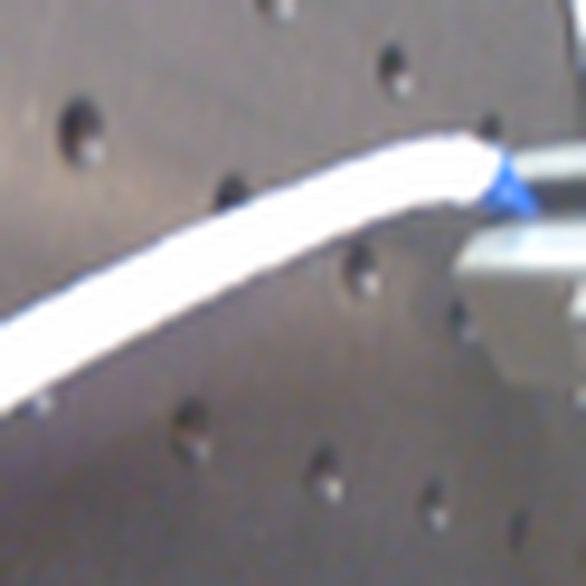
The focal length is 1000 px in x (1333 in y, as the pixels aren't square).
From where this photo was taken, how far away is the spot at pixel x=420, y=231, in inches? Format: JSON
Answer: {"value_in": 6.4}
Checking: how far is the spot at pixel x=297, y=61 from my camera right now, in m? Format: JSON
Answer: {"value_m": 0.146}
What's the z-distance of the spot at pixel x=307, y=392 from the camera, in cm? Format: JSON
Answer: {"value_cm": 14.8}
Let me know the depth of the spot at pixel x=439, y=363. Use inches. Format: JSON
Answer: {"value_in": 6.5}
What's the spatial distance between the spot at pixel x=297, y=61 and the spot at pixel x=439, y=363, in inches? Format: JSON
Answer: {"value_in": 1.8}
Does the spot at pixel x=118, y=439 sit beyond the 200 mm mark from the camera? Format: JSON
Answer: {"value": false}
